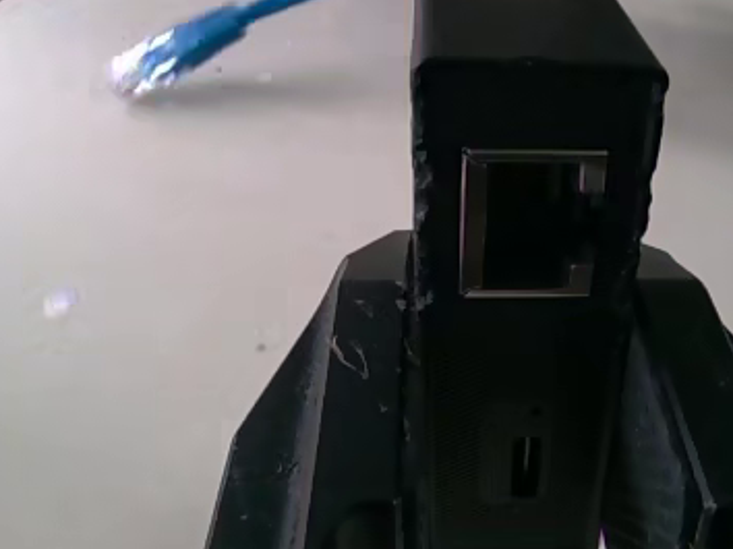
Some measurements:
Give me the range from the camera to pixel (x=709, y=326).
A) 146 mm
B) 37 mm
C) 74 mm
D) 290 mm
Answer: C) 74 mm
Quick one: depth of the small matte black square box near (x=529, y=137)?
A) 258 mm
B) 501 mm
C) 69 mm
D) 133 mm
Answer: C) 69 mm
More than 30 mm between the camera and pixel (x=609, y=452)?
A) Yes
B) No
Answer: A) Yes
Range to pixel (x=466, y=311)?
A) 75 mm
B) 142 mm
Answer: A) 75 mm
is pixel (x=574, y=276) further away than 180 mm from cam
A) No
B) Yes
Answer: A) No
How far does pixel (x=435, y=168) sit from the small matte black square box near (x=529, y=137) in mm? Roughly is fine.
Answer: 8 mm.
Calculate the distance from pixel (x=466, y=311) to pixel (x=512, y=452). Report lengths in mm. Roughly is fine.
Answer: 17 mm.
